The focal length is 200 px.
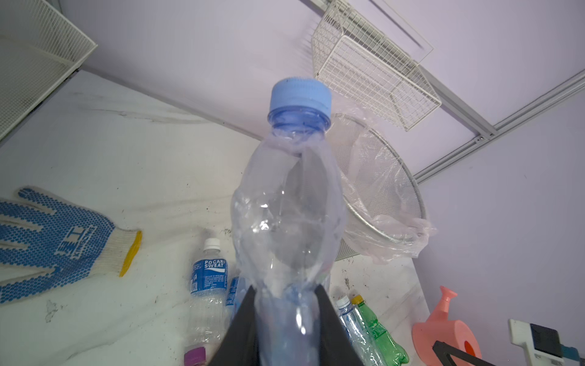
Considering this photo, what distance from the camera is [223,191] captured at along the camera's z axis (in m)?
0.52

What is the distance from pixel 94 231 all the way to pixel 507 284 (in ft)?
3.34

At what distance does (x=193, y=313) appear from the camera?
373mm

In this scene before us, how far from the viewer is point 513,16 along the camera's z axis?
450mm

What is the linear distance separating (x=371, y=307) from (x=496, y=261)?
41.7cm

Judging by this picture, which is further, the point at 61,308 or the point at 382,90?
the point at 382,90

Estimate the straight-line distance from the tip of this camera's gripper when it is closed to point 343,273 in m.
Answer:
0.55

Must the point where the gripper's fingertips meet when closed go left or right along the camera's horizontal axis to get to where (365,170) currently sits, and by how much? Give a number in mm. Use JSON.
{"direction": "right", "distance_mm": 193}

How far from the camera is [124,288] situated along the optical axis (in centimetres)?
34.3

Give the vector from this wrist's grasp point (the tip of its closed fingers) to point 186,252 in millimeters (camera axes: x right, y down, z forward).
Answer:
(-202, 87, 322)

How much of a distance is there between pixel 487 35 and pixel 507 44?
65 mm

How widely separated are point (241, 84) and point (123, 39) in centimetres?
27.9

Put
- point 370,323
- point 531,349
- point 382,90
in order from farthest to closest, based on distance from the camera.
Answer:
point 382,90 > point 370,323 > point 531,349

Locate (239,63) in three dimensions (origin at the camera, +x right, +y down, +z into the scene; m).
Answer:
(-0.123, -0.278, 0.527)

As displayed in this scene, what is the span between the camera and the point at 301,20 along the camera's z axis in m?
0.46

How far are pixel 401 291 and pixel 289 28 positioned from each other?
30.54 inches

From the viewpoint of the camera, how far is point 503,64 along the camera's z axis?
53.1cm

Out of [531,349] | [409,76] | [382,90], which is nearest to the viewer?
[531,349]

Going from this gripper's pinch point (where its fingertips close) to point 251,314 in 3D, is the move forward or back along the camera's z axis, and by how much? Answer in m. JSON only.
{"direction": "back", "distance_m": 0.020}

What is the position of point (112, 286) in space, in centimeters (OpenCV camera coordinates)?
(-28.7, 16.4, 33.7)

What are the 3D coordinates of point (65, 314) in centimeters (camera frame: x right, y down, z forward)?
(-32.3, 18.5, 29.9)

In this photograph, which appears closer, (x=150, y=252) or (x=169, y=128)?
(x=150, y=252)

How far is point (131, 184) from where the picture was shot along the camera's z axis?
1.402ft

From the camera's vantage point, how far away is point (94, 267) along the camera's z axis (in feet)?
1.08

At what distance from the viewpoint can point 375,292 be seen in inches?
24.00

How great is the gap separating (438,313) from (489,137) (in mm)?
562

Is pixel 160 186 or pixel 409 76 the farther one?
pixel 409 76
